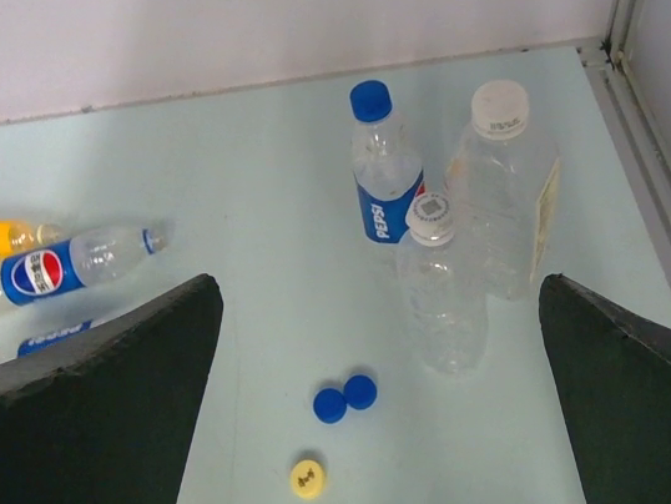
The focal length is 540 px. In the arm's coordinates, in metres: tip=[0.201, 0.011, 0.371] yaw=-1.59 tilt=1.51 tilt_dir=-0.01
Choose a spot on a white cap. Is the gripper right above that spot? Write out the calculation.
White cap: at (498, 102)
Where the gripper would land: (451, 498)
Gap right in the image: about 0.062 m
Gap up in the image: about 0.211 m
Image right, in the arm's axes = (cos(yaw), sin(yaw)) = (cos(-1.59), sin(-1.59)) = (-0.019, -1.000)
Image up, in the arm's axes = (-sin(yaw), cos(yaw)) = (1.000, -0.019)
Move = gap right * image right + gap up * image up = 0.062 * (-0.019, -1.000) + 0.211 * (1.000, -0.019) = (0.210, -0.066) m
Goal = tip + move = (0.201, 0.011) + (0.210, -0.066) = (0.411, -0.055) m
Distance to move = sqrt(0.210^2 + (-0.066)^2) = 0.220 m
Lined up (within 0.02 m)? 0.220 >= 0.02, so no
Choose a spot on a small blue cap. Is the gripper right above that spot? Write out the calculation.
Small blue cap: at (358, 392)
Where the gripper would land: (451, 498)
Gap right in the image: about -0.078 m
Gap up in the image: about 0.089 m
Image right, in the arm's axes = (cos(yaw), sin(yaw)) = (cos(-1.59), sin(-1.59)) = (-0.019, -1.000)
Image up, in the arm's axes = (-sin(yaw), cos(yaw)) = (1.000, -0.019)
Move = gap right * image right + gap up * image up = -0.078 * (-0.019, -1.000) + 0.089 * (1.000, -0.019) = (0.090, 0.076) m
Goal = tip + move = (0.201, 0.011) + (0.090, 0.076) = (0.291, 0.087) m
Distance to move = sqrt(0.090^2 + 0.076^2) = 0.118 m
Lined up (within 0.02 m)? 0.118 >= 0.02, so no
